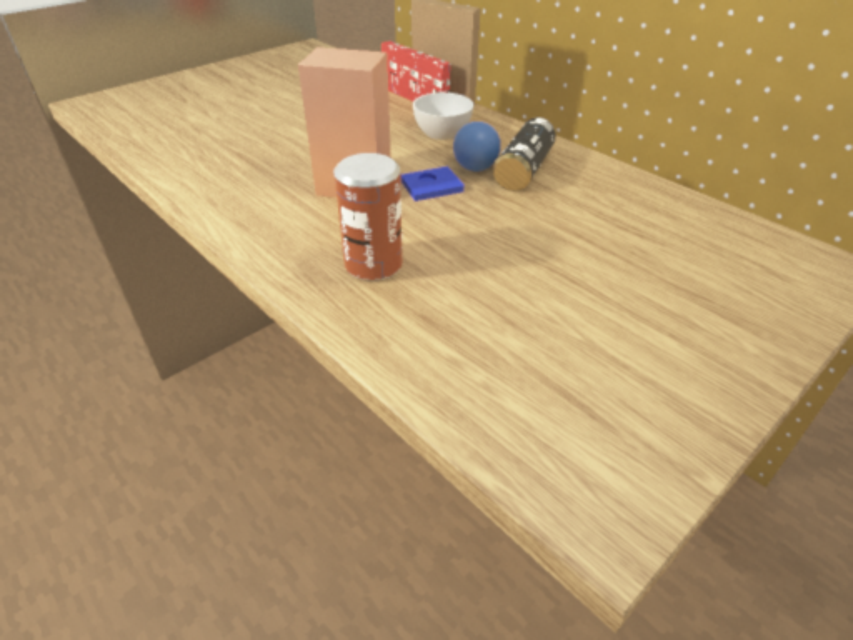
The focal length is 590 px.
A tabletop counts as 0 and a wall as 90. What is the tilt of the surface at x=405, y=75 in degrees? 90
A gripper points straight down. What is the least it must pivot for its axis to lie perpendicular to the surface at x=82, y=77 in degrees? 90
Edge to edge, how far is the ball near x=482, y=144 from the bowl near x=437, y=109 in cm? 5.1
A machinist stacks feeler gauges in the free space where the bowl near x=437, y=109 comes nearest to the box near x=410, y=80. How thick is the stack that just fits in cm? 2.4
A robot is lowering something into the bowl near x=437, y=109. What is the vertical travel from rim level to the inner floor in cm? 3.6
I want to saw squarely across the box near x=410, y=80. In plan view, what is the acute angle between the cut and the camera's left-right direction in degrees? 43
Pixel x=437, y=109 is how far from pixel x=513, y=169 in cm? 24.9
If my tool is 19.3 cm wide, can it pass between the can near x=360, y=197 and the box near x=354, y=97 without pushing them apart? No
